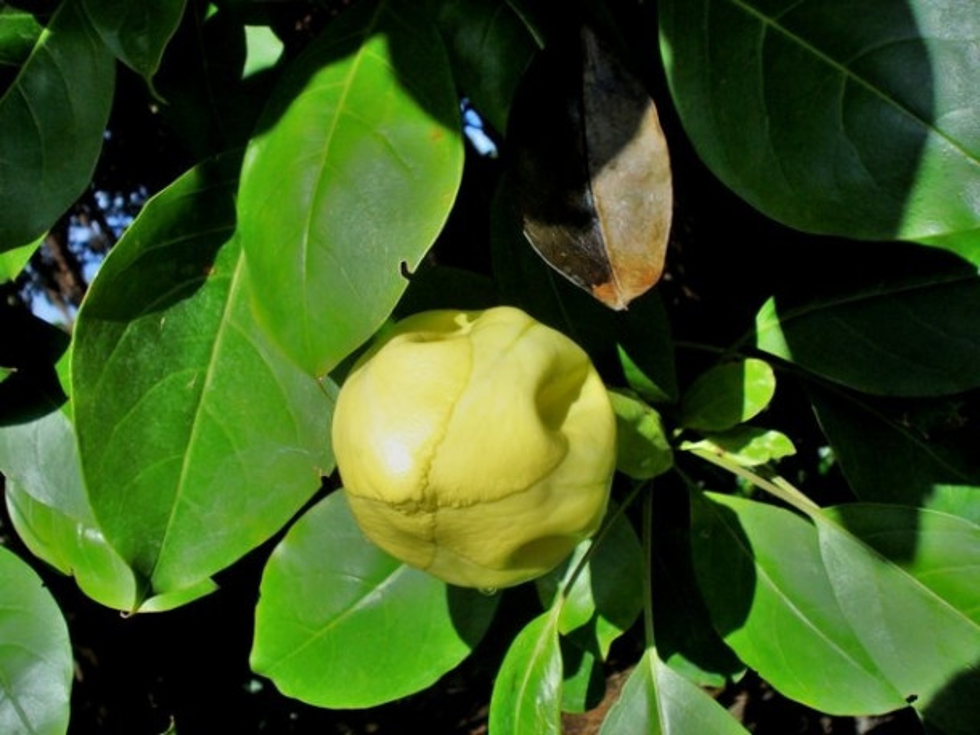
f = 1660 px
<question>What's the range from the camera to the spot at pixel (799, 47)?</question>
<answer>About 0.437 m.</answer>
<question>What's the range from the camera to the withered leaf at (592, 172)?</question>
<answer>About 0.433 m.</answer>
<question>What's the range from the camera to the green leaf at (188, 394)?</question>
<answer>About 0.466 m.</answer>
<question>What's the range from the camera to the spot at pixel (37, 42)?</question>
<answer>About 0.481 m.</answer>
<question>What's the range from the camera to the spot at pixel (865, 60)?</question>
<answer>About 0.427 m.</answer>
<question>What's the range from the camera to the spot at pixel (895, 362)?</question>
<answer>About 0.519 m.</answer>
